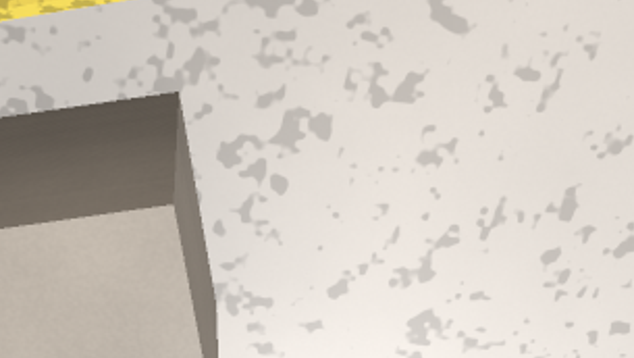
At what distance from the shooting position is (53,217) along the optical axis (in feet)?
0.386

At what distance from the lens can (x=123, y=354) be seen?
127 mm

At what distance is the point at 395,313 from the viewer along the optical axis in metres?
0.184

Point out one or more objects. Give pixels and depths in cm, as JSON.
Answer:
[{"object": "cube", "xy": [46, 296], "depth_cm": 12.1}]

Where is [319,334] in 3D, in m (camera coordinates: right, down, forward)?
(0.000, 0.032, 0.184)

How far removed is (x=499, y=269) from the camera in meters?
0.182

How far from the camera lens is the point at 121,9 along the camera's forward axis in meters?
0.151

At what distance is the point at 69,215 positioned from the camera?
0.118m

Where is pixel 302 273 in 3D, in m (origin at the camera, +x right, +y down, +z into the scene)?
(-0.003, 0.019, 0.177)

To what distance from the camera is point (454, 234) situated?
0.177 metres

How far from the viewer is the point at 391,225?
17.5 centimetres
